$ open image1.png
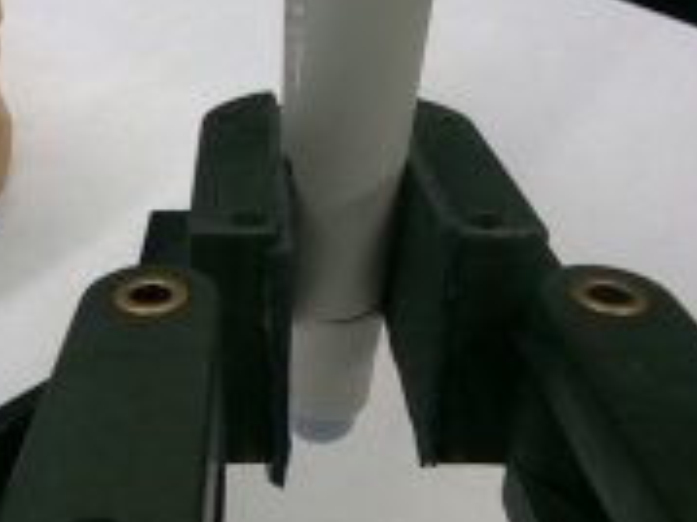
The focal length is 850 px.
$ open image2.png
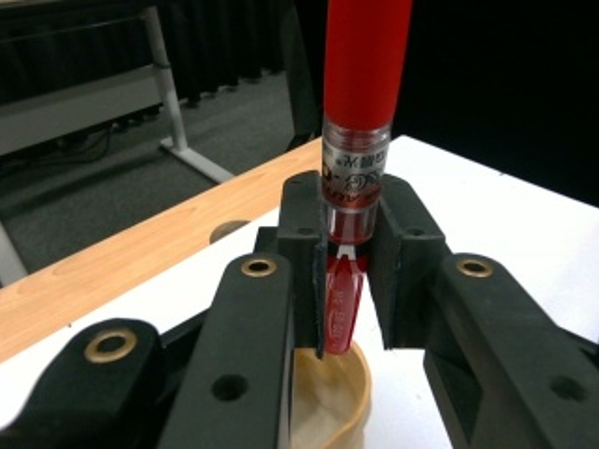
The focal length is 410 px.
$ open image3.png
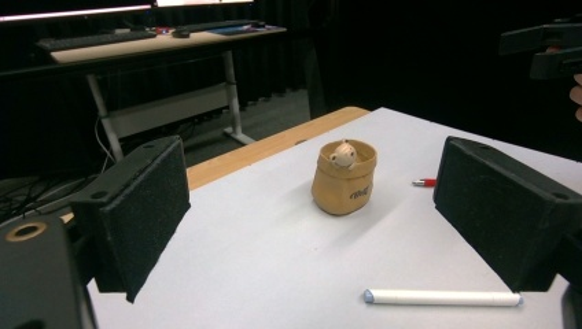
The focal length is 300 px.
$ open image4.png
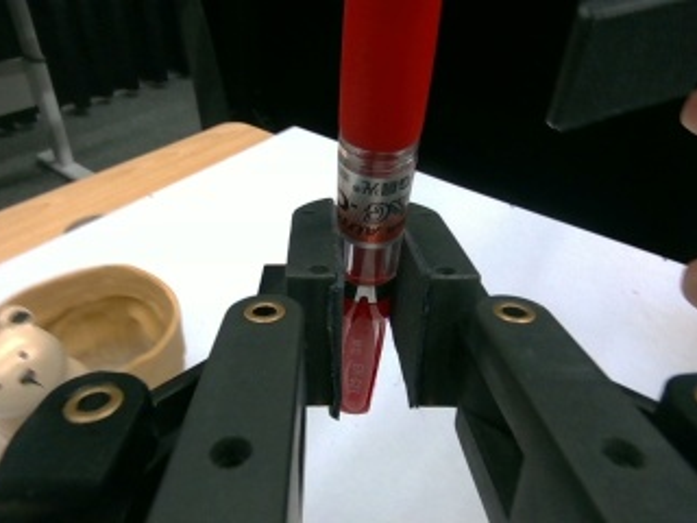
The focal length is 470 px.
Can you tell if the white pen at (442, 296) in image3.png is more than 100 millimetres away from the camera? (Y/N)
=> Y
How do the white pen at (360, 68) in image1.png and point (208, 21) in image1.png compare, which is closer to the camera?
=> The white pen at (360, 68) in image1.png
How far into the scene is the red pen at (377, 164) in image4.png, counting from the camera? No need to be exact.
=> Roughly 83 millimetres
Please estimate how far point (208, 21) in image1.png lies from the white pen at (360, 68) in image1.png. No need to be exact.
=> Roughly 294 millimetres
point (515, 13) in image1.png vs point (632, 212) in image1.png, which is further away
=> Point (515, 13) in image1.png
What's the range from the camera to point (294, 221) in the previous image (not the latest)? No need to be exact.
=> Roughly 397 millimetres
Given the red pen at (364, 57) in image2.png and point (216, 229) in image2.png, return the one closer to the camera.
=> The red pen at (364, 57) in image2.png
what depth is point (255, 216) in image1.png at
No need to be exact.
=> Roughly 84 millimetres
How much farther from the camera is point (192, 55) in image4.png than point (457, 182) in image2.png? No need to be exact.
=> 954 millimetres
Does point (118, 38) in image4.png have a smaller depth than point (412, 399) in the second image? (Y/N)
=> N
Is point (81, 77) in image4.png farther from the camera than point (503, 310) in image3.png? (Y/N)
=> Y
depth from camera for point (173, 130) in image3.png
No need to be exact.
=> Roughly 2228 millimetres
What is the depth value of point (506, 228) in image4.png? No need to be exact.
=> Roughly 401 millimetres
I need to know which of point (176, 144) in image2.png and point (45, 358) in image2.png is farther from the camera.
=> Point (176, 144) in image2.png
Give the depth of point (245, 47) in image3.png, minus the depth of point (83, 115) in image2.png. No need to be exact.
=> -231 millimetres
